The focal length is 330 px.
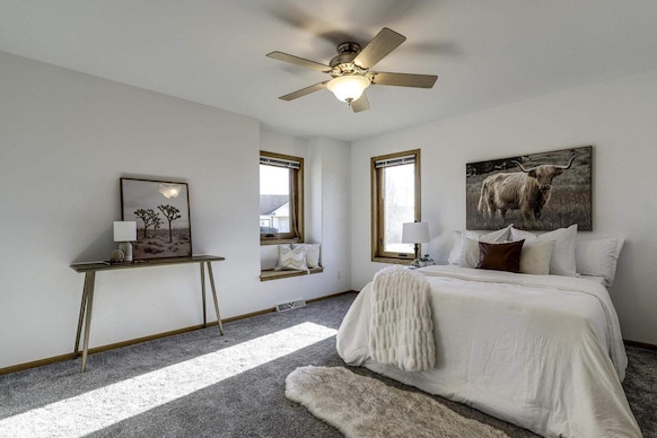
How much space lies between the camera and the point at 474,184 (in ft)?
12.8

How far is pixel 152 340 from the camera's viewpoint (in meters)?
3.22

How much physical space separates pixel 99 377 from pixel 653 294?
15.2ft

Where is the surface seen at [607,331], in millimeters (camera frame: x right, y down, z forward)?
(1713, 689, 2009)

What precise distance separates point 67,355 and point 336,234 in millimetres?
3472

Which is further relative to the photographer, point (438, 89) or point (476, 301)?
point (438, 89)

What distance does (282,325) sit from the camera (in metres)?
3.65

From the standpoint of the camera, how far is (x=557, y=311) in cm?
178

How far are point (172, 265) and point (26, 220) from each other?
47.8 inches

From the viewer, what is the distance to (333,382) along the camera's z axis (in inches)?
89.0

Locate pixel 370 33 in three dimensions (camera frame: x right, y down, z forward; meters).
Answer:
(0.29, -1.26, 2.27)

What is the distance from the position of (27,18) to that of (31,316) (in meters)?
2.17

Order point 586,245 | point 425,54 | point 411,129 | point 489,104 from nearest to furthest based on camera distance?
point 425,54, point 586,245, point 489,104, point 411,129

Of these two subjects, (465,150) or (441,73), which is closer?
(441,73)

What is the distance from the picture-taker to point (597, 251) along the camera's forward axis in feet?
9.75

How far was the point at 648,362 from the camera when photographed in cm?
260

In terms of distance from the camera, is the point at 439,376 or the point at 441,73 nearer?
the point at 439,376

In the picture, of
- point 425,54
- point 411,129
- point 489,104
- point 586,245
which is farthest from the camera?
point 411,129

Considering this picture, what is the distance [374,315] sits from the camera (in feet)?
7.91

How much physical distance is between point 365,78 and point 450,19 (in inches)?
24.9

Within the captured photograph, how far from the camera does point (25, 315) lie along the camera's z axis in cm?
261

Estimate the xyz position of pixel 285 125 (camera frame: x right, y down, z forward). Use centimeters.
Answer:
(-58, -123, 440)

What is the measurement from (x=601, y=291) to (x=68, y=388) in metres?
3.79
